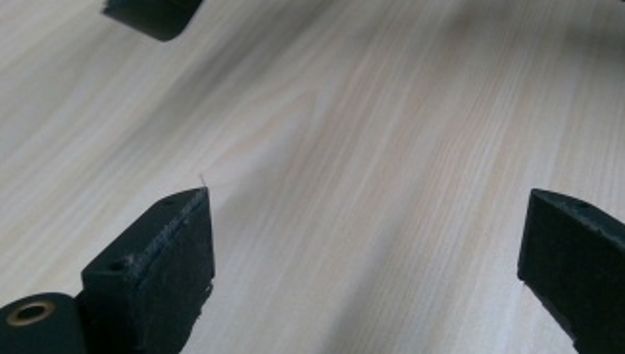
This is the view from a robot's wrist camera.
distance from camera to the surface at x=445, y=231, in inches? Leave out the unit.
7.4
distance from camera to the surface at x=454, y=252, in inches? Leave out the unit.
7.2
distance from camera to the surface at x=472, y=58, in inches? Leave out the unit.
9.7
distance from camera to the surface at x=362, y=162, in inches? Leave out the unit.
8.2
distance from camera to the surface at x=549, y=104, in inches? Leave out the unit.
8.9
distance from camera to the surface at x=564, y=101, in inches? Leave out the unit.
9.0
